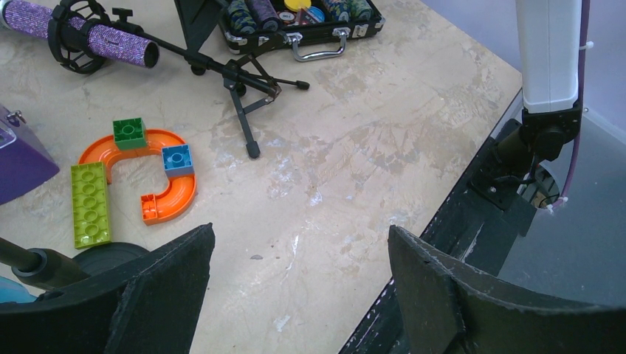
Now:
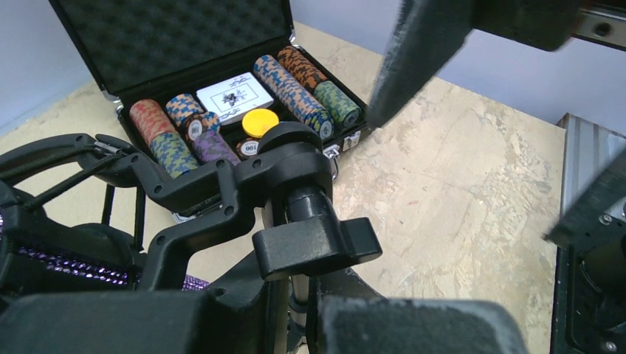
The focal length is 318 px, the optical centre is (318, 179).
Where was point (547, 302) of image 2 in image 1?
[464, 163]
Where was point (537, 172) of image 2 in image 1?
[492, 95]
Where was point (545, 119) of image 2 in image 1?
[515, 66]
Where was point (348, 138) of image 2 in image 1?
[358, 26]
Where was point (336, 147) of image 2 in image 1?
[348, 29]
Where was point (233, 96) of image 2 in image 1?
out of view
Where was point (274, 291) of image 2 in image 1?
on the gripper
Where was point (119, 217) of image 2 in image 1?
hidden
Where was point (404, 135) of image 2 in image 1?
[401, 44]
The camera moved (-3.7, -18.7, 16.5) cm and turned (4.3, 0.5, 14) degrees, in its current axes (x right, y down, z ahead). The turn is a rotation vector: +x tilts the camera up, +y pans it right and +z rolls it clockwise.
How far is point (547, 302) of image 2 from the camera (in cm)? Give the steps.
Same point in image 1: (464, 163)
Lens distortion: small
With the camera's turn undone = (464, 163) rotated by (-4.3, -0.5, -14) degrees = (455, 152)
Parallax in y = 152 - 302 = -150 px
Pixels from centre = 152 - 179 = -27 px
Depth = (focal length * move down - pixels from centre * move ahead) / parallax = (318 * (-18.7) - (-27) * 16.5) / (-150) = (-5946.6 - (-445.5)) / (-150) = -5501.1 / (-150) = 36.7 cm
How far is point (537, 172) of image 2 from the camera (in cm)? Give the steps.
Same point in image 1: (492, 95)
Lens distortion: small
With the camera's turn undone = (492, 95) rotated by (-4.3, -0.5, -14) degrees = (463, 82)
Parallax in y = 82 - 172 = -90 px
Pixels from centre = 82 - 179 = -97 px
Depth = (focal length * move down - pixels from centre * move ahead) / parallax = (318 * (-18.7) - (-97) * 16.5) / (-90) = (-5946.6 - (-1600.5)) / (-90) = -4346.1 / (-90) = 48.3 cm
